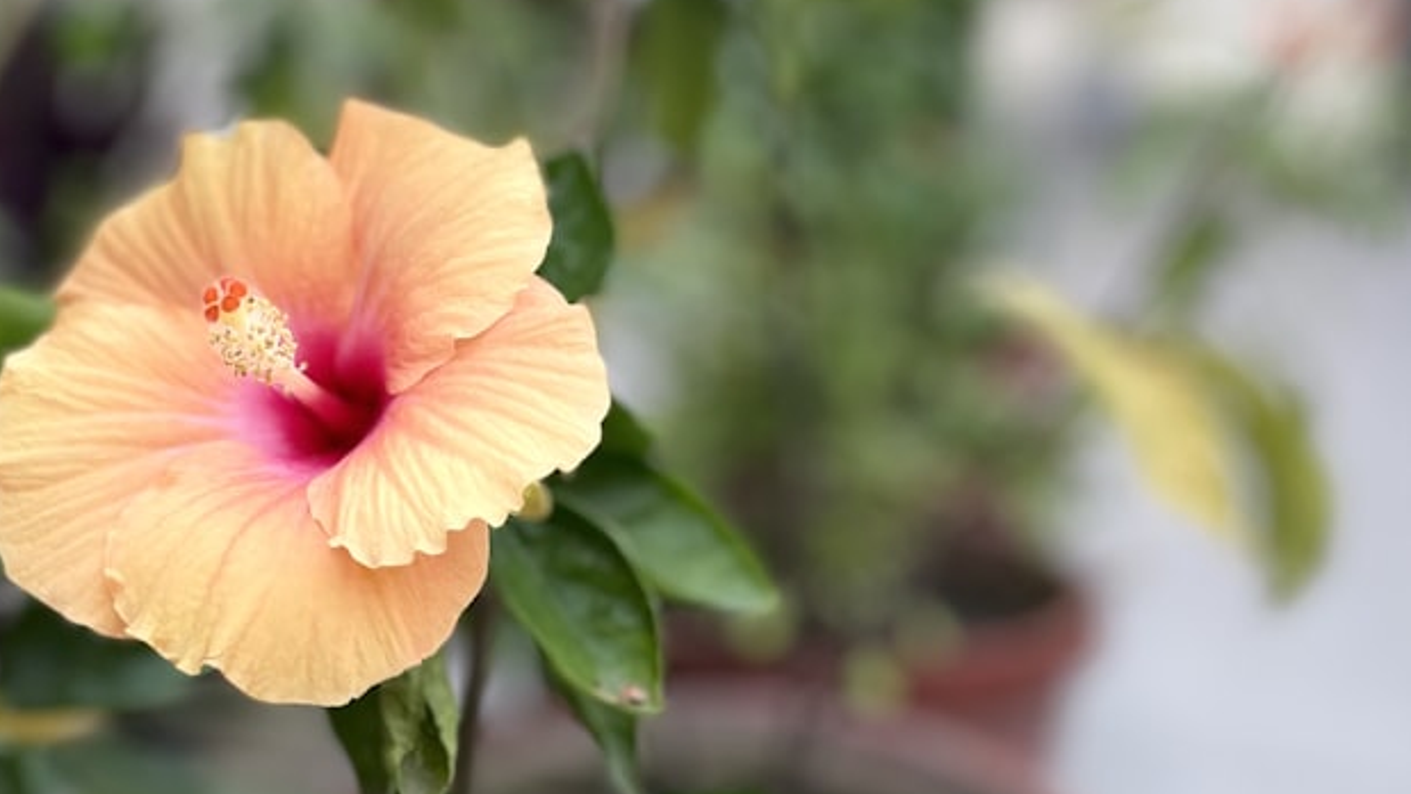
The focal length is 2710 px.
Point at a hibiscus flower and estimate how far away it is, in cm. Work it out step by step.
Position in the image: (292, 404)
Opposite edges: (51, 605), (543, 190)
Size in the image = √((543 − 51)² + (605 − 190)²) = 644 px
True size ≈ 12.7 cm
Distance = focal length × true size / size in the image = 2710 × 12.7 / 644 = 53.4 cm
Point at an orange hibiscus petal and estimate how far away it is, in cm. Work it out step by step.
Position in the image: (276, 585)
Opposite edges: (112, 535), (450, 635)
Size in the image = √((450 − 112)² + (635 − 535)²) = 352 px
True size ≈ 6.6 cm
Distance = focal length × true size / size in the image = 2710 × 6.6 / 352 = 50.8 cm
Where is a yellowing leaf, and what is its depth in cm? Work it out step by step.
Position in the image: (1140, 400)
Opposite edges: (1020, 277), (1245, 535)
Size in the image = √((1245 − 1020)² + (535 − 277)²) = 342 px
True size ≈ 12.0 cm
Distance = focal length × true size / size in the image = 2710 × 12.0 / 342 = 95.1 cm
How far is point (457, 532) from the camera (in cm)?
50.2
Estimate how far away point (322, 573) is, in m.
0.508
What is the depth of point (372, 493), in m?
0.508
